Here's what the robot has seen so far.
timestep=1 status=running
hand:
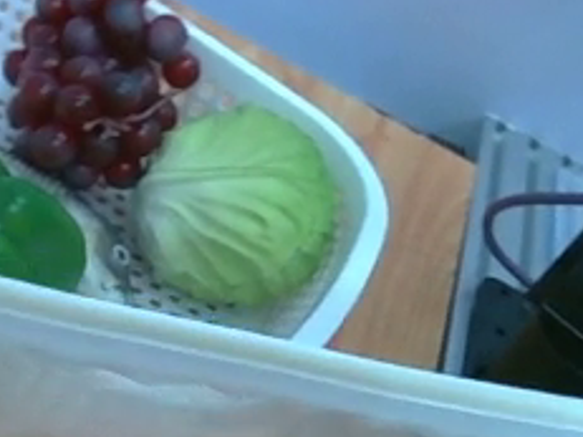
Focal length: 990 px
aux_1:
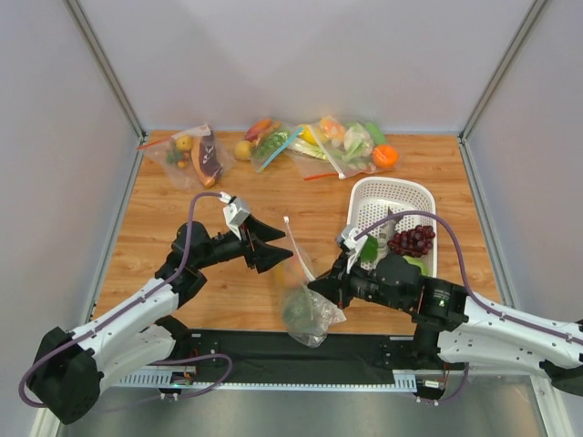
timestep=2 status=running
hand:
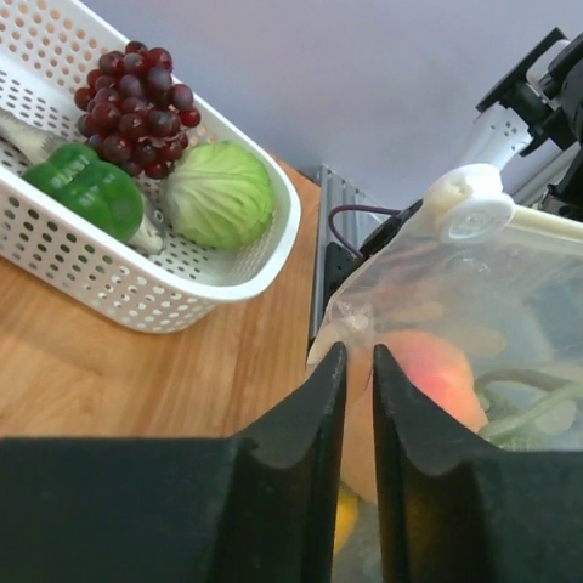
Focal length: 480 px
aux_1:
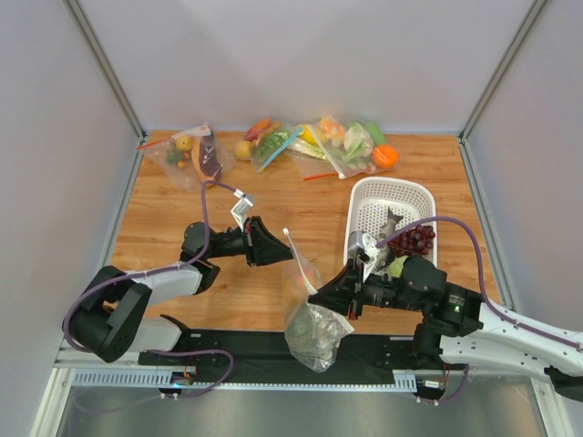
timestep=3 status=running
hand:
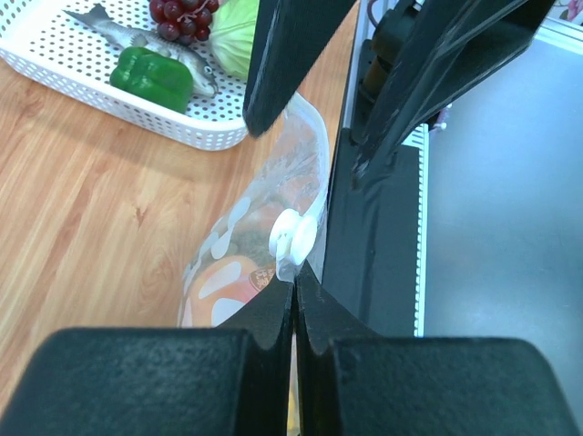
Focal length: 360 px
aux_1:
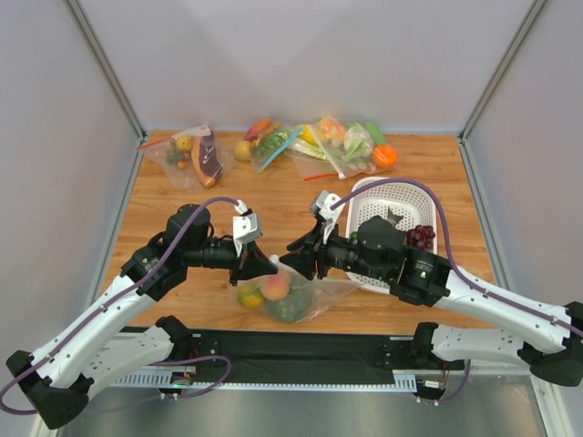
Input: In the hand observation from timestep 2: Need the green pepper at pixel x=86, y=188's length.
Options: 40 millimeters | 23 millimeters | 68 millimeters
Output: 68 millimeters
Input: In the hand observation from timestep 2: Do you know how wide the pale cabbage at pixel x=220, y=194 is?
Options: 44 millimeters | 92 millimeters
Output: 92 millimeters
